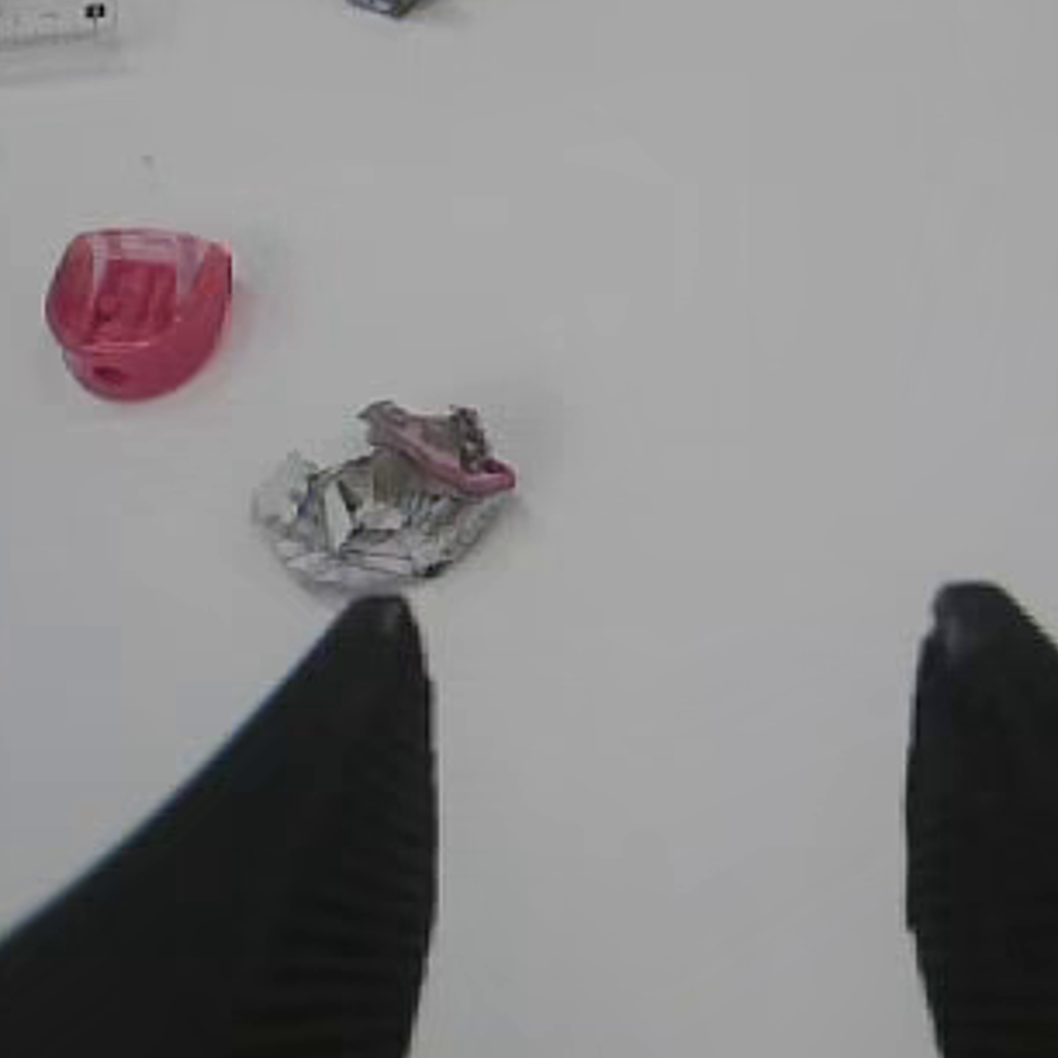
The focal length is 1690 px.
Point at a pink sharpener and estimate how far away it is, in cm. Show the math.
Location: (140, 295)
Opposite edges: (138, 233), (138, 399)
Size in the image = 399 - 233 = 166 px
Real size ≈ 3.9 cm
Distance = focal length · real size / size in the image = 1690 · 3.9 / 166 = 39.7 cm
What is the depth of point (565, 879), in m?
0.329
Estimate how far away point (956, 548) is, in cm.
37.2
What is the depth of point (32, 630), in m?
0.358
